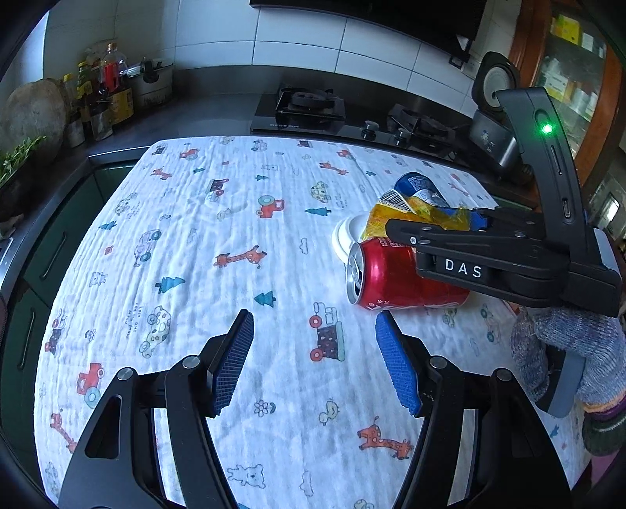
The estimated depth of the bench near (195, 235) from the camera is 241 millimetres.
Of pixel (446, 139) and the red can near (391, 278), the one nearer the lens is the red can near (391, 278).
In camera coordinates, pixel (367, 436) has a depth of 139 millimetres.
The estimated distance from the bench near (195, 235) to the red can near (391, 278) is 202 millimetres.
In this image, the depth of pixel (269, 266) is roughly 231 millimetres.
